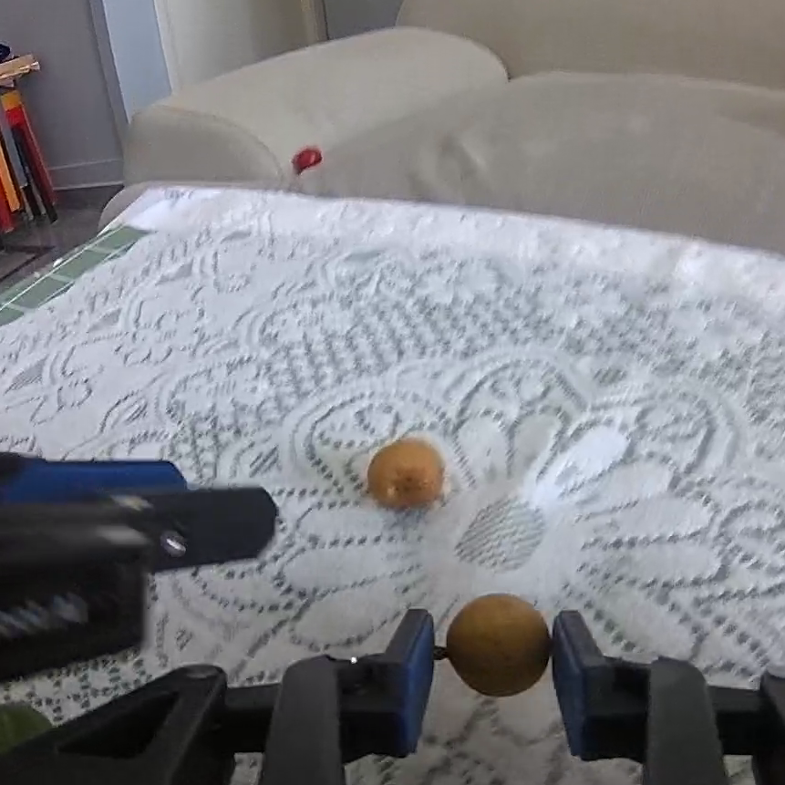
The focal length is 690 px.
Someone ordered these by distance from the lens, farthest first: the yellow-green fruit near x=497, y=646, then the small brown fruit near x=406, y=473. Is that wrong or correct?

wrong

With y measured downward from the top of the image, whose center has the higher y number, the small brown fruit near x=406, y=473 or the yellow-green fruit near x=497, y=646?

the yellow-green fruit

